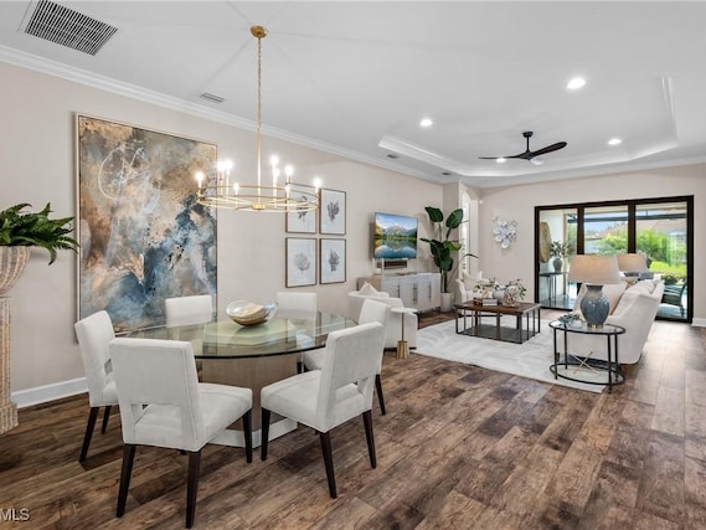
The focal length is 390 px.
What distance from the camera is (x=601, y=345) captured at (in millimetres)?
4035

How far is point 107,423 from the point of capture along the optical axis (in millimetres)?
2756

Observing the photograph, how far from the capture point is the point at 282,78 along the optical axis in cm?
353

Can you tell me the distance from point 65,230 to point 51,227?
4.7 inches

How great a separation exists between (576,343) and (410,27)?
3.53 meters

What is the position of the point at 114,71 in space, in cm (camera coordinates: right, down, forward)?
(-209, -169, 331)

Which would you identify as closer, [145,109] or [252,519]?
[252,519]

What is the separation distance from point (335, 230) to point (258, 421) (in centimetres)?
355

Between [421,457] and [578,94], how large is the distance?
12.6ft

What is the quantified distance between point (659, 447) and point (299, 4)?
12.3 feet

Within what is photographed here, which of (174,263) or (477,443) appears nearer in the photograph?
(477,443)

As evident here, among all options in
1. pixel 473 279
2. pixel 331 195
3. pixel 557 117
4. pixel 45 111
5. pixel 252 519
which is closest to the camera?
pixel 252 519

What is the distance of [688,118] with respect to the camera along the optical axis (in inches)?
181

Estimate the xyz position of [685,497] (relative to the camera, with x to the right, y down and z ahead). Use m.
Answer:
(1.76, 1.23, 2.10)

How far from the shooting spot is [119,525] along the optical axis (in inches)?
70.6

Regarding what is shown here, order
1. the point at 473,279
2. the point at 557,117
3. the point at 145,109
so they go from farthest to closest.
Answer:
1. the point at 473,279
2. the point at 557,117
3. the point at 145,109

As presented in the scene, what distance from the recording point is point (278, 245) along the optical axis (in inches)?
195

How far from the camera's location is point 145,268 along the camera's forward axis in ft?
12.2

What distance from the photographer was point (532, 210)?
8.31 metres

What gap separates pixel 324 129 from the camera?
195 inches

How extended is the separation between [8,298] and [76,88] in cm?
190

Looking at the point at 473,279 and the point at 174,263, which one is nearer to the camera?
the point at 174,263

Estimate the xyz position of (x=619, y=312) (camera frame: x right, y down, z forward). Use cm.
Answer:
(282, 50, 417)
